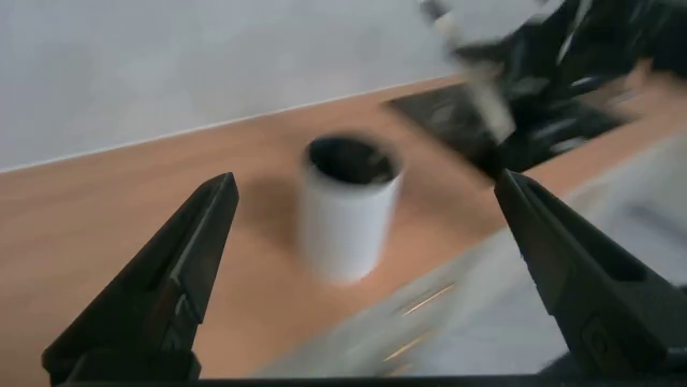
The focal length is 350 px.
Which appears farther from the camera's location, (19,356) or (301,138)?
(301,138)

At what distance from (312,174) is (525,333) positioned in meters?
1.333

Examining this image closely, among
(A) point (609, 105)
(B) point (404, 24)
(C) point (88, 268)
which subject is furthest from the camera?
(A) point (609, 105)

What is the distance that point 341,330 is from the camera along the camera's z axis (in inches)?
21.56

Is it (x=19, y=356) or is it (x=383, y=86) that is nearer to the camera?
(x=19, y=356)

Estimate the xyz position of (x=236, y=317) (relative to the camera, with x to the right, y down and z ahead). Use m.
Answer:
(-0.149, 0.172, 0.504)

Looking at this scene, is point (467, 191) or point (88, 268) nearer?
point (88, 268)

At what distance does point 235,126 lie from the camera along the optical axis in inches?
34.15

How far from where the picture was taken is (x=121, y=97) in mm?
713

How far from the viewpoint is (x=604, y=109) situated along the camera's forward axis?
3.843 ft

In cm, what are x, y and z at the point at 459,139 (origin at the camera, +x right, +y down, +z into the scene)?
(32.7, -16.2, 94.2)

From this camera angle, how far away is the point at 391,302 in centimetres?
62.0

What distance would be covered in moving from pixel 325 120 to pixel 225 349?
0.636 m

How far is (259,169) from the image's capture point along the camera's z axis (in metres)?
0.751

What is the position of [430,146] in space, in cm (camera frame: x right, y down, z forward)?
(23.6, -13.5, 89.9)

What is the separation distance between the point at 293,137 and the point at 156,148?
31.0cm

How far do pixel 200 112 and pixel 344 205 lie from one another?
56.1cm

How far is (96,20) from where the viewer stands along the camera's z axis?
0.609 meters

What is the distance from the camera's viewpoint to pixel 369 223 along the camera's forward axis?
47.3cm

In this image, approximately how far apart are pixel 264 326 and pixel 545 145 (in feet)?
2.901

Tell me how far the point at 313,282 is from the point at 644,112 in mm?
1378

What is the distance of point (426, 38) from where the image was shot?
1.112 m

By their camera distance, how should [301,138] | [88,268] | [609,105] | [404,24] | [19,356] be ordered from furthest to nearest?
[609,105], [404,24], [301,138], [88,268], [19,356]
